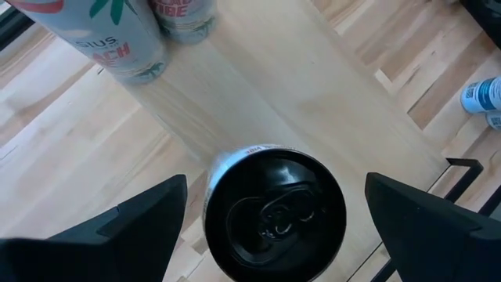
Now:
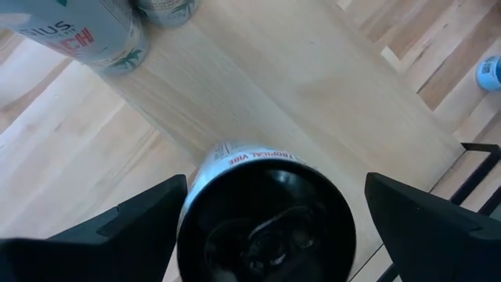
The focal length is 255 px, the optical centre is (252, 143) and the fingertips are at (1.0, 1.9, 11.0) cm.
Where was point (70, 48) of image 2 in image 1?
[108, 58]
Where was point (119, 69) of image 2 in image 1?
[142, 79]
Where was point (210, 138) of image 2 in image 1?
[218, 143]
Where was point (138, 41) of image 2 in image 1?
[161, 55]
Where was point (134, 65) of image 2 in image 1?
[154, 76]
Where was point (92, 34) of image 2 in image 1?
[130, 48]
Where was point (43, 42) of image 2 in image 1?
[89, 53]
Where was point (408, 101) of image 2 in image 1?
[398, 119]
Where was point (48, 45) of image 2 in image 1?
[92, 55]
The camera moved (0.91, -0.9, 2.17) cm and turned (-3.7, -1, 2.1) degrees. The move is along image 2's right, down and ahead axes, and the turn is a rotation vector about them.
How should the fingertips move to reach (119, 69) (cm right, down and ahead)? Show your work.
In image 1: (142, 79)
Lens distortion: small
With the camera's turn undone = (142, 79) rotated by (3.7, 1, -2.1) degrees = (143, 66)
Parallax in x = 143 - 119 = 24 px
Pixels from centre = 143 - 252 = -109 px
Depth = (focal length * move right - pixels from centre * move ahead) / parallax = (255 * 0.91 - (-109) * 2.17) / 24 = (232.05 - (-236.53)) / 24 = 468.58 / 24 = 19.5 cm
Right of the camera = (x - centre x) * depth / focal length = (119 - 252) * 19.5 / 255 = -10.2 cm
Down from the camera = (y - centre y) * depth / focal length = (69 - 143) * 19.5 / 255 = -5.7 cm
From the fingertips = (right, down, depth) - fingertips = (-10.2, -5.7, 19.5) - (1.0, 1.9, 11.0) = (-11.2, -7.6, 8.5) cm
Between the fingers? no
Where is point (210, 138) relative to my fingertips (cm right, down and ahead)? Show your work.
In image 1: (218, 143)
Lens distortion: small, but there's too little parallax to triangulate reliably
Depth ~ 22.5 cm
Right of the camera = (x - centre x) * depth / focal length = (210 - 252) * 22.5 / 255 = -3.7 cm
Down from the camera = (y - centre y) * depth / focal length = (138 - 143) * 22.5 / 255 = -0.4 cm
From the fingertips = (right, down, depth) - fingertips = (-3.7, -0.4, 22.5) - (1.0, 1.9, 11.0) = (-4.7, -2.3, 11.5) cm
Between the fingers? no
